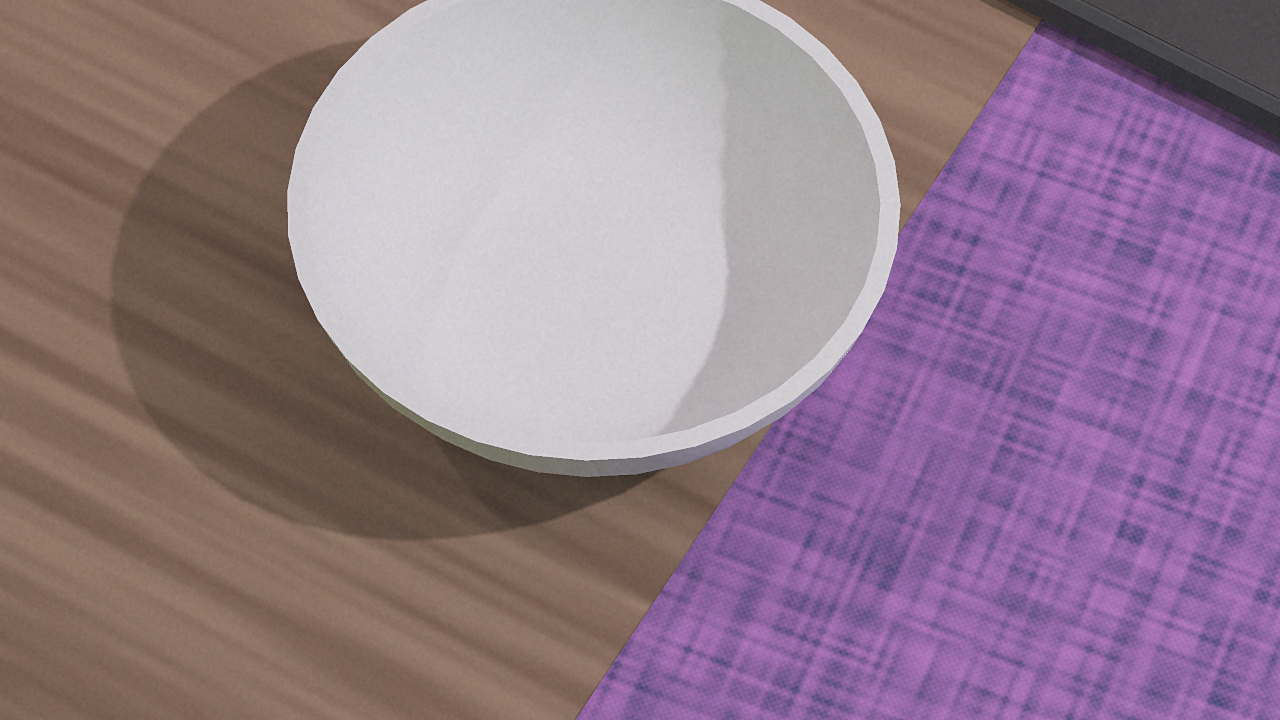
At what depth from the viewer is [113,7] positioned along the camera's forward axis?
57.8cm

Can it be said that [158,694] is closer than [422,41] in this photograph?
Yes

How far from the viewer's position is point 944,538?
20.71 inches

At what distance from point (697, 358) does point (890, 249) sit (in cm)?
3.8

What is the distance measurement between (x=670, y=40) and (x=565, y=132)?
2.3 cm

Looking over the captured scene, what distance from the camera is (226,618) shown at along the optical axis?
0.516 m

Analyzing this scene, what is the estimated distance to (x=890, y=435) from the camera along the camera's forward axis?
53.6cm

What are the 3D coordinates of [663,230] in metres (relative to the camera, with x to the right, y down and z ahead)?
(0.004, -0.020, 0.550)

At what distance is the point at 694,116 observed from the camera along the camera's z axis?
554mm

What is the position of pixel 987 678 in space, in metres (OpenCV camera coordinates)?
(0.051, 0.047, 0.513)

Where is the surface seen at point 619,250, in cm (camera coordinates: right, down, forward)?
(-0.3, -1.7, 54.8)

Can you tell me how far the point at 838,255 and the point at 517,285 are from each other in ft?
0.167

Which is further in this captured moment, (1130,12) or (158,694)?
(1130,12)

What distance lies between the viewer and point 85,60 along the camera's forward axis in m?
0.572

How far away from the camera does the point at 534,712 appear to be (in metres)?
0.508

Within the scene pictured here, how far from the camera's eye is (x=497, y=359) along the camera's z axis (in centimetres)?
53.7

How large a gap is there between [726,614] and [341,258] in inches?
3.14

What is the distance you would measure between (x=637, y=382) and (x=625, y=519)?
22 millimetres

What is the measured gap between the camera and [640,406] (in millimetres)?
532

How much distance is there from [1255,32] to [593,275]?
0.383 ft
